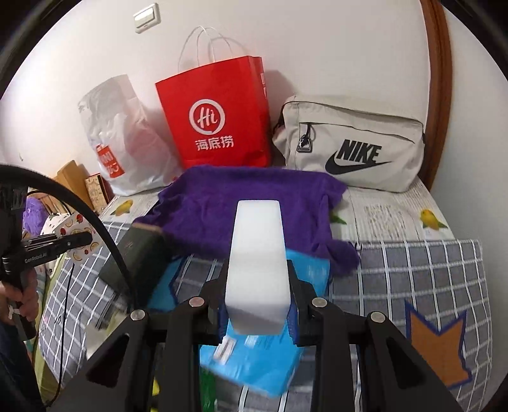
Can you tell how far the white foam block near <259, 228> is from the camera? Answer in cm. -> 11.5 cm
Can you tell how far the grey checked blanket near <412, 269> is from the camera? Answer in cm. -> 21.2 cm
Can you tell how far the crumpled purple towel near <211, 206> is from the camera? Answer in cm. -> 39.0 cm
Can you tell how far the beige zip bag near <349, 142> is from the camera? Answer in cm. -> 33.3 cm
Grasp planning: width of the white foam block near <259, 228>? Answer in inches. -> 1.2 in
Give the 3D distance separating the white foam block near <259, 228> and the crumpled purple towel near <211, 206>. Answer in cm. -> 29.2 cm
